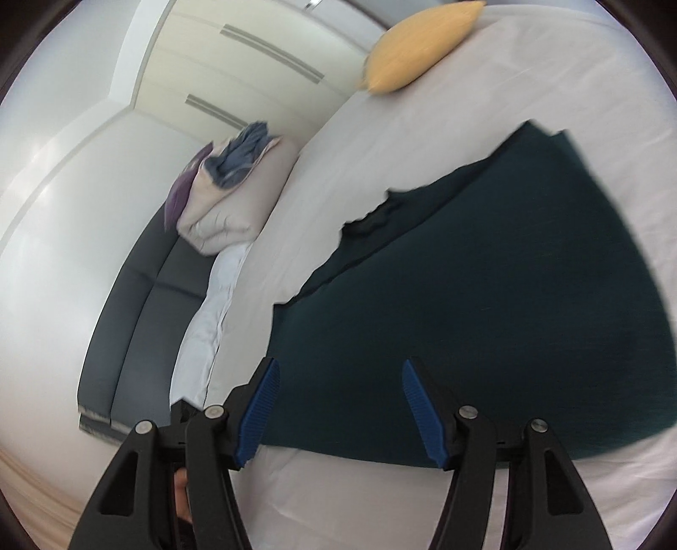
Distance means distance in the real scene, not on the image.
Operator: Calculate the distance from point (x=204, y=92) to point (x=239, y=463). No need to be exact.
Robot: 247 cm.
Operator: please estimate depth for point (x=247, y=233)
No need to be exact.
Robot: 105 cm.
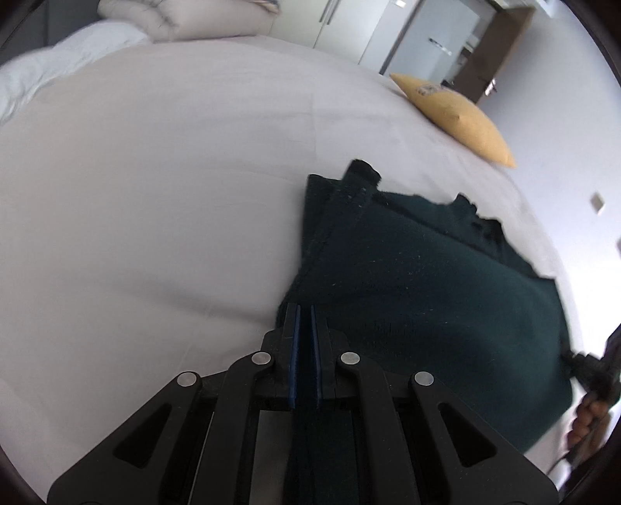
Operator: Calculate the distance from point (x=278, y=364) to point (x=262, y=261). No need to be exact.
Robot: 7 cm.
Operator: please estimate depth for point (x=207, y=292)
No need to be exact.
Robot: 12 cm.
